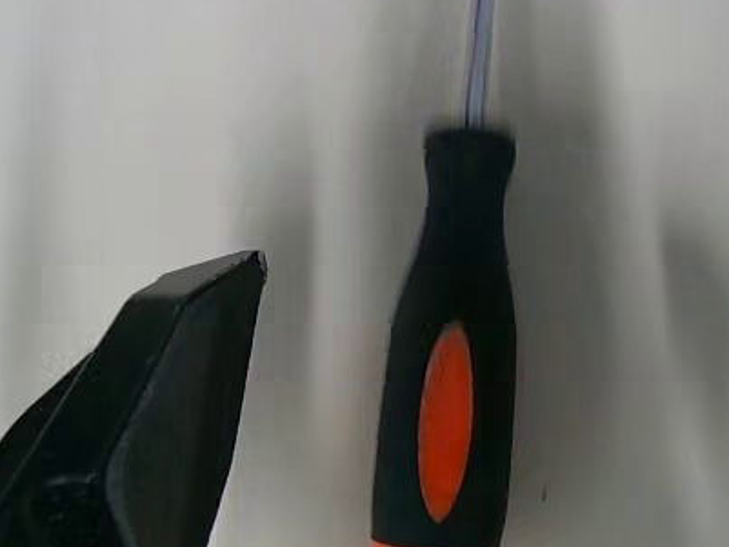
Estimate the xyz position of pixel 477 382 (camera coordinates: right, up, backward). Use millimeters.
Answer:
(19, -18, -121)

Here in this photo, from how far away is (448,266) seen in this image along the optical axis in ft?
0.417

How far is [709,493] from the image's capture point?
0.120 m

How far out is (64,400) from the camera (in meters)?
0.069

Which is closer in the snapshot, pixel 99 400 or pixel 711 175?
pixel 99 400

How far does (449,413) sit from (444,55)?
0.234 feet

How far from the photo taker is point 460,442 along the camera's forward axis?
0.117 m

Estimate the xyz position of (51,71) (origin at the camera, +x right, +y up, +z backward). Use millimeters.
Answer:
(-63, 41, -152)

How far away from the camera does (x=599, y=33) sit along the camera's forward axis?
0.140 m

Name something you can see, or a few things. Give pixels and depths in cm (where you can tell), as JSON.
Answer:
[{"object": "orange-and-black-handled steel-shafted screwdriver", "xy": [449, 402], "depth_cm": 11.9}, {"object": "pale table", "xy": [142, 73]}]

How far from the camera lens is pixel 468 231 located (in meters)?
0.129

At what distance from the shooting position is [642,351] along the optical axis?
12.7 cm

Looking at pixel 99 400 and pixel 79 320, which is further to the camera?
pixel 79 320

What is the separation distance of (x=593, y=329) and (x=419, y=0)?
7.6 centimetres

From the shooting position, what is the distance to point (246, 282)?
98mm

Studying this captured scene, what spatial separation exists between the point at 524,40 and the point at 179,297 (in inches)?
3.74

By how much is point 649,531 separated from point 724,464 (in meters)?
0.018
